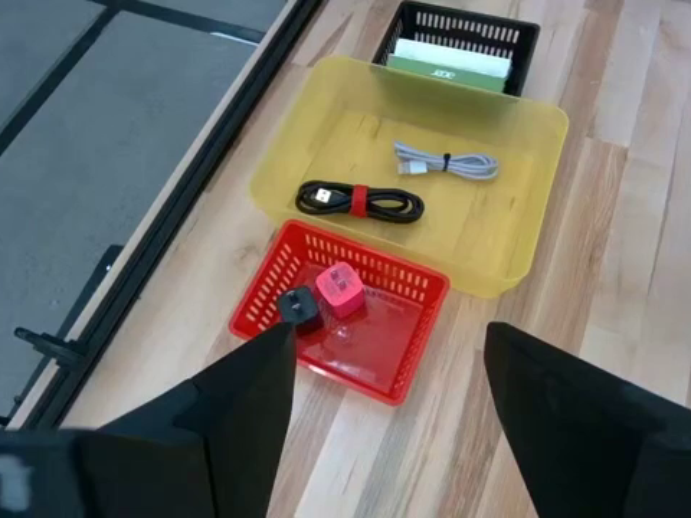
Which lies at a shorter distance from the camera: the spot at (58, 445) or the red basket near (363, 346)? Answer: The spot at (58, 445).
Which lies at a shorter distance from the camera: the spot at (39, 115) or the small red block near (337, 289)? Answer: The small red block near (337, 289).
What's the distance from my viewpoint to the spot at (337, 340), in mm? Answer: 422 millimeters.
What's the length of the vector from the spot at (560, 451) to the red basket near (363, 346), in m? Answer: 0.346 meters.
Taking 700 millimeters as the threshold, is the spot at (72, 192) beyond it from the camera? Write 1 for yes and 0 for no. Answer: 1
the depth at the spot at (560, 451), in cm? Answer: 7.5 centimeters.
